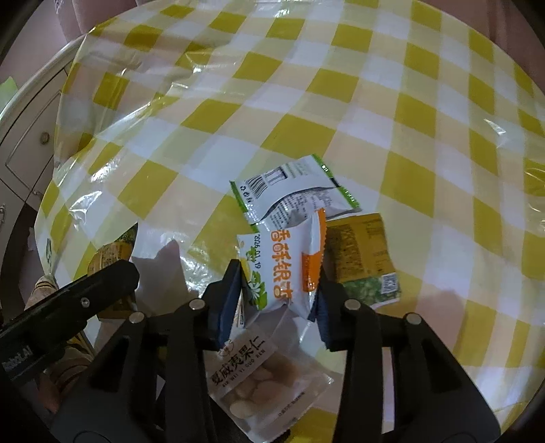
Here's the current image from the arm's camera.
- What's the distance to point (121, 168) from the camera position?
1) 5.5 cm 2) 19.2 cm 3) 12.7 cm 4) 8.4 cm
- 2
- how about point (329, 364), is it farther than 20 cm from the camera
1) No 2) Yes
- 1
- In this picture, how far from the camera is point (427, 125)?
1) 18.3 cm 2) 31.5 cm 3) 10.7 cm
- 1
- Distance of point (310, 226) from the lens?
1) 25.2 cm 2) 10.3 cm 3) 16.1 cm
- 2
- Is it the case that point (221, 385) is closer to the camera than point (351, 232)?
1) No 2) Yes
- 2
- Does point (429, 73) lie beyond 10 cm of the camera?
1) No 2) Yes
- 2
